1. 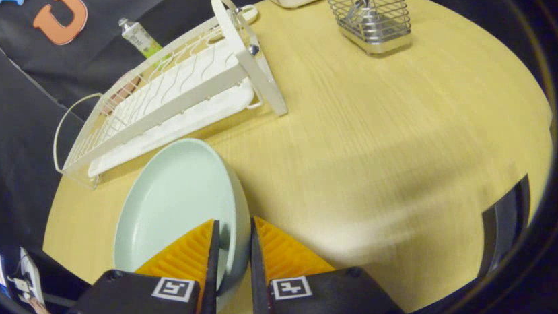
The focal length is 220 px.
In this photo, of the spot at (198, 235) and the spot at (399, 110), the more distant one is the spot at (399, 110).
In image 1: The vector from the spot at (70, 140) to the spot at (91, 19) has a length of 68.1 cm.
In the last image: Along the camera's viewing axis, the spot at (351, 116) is 19.6 cm out.
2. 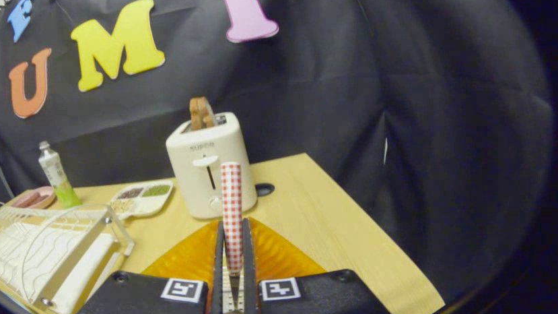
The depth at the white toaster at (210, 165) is 29.0 cm.
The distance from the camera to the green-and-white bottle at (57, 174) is 30.8 cm.
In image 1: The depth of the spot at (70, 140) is 68.5 cm.
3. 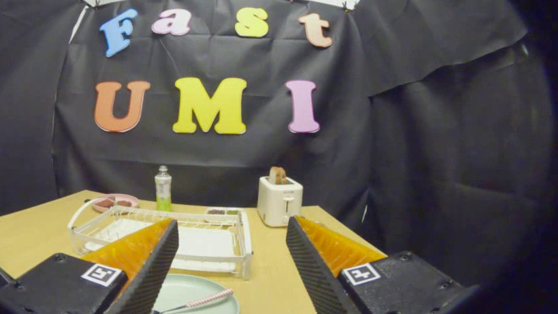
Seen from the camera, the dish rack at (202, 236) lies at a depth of 55.5 cm.
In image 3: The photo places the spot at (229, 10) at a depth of 91.6 cm.
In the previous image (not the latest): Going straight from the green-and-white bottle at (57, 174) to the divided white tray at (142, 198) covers 24.5 cm.
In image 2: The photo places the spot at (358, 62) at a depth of 63.2 cm.
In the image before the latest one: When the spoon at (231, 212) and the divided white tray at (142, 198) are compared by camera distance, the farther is the divided white tray.
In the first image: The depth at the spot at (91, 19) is 40.9 cm.
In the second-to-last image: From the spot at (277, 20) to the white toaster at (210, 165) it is 55.2 cm.
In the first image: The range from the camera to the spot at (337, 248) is 13.4 cm.
